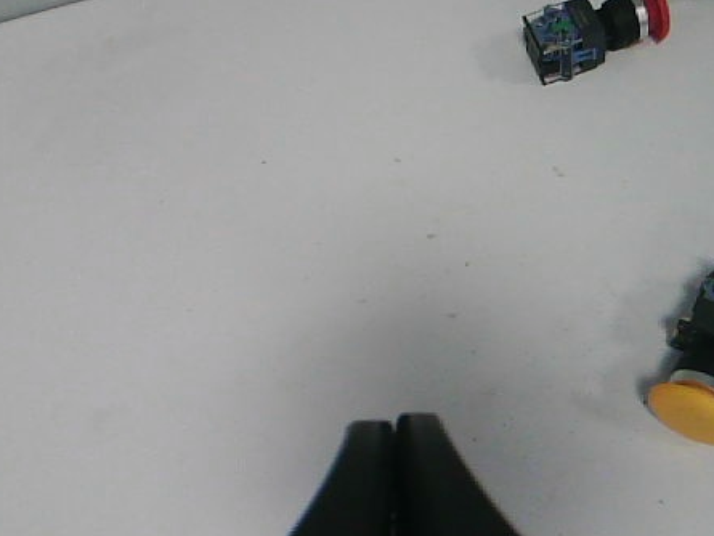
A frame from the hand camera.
**Check whether the distance from the camera to the spot at pixel <5, 161> exceeds 74 centimetres.**
No

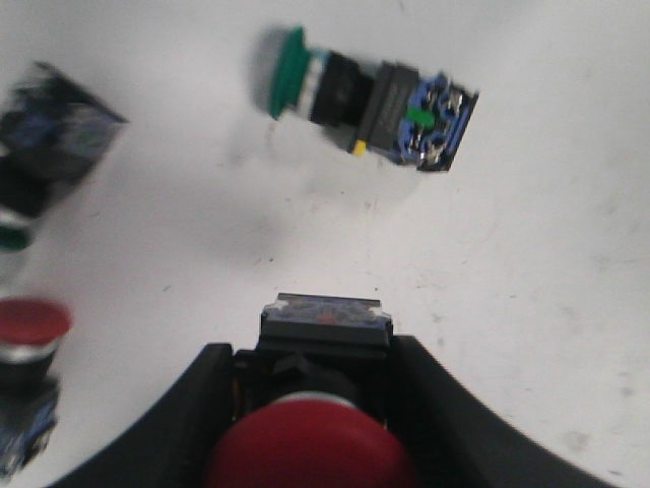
**Check whether the distance from the camera to the spot at pixel <221, 359> exceeds 4 centimetres.**
Yes

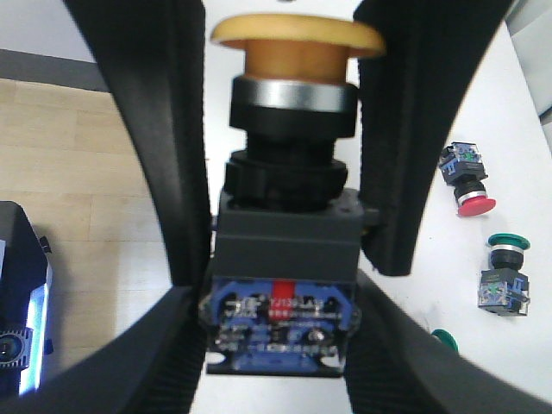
**Check whether the distance from the camera to the spot at pixel <461, 321> exceeds 30 centimetres.**
Yes

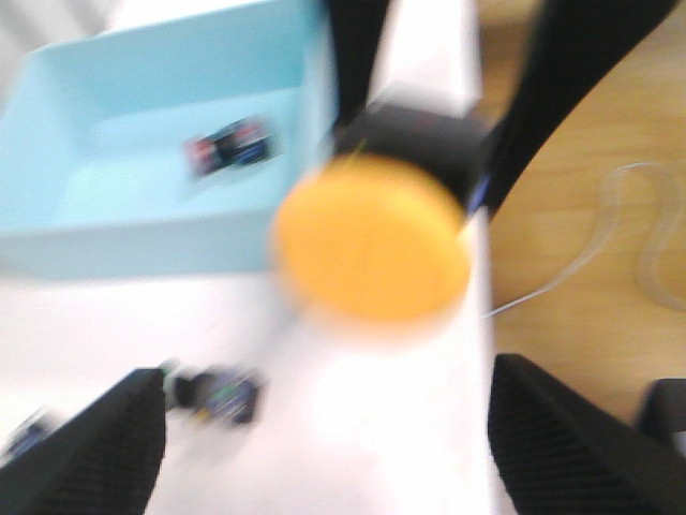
**Check whether the distance from the camera to the spot at pixel <561, 496> exceeds 4 centimetres.**
Yes

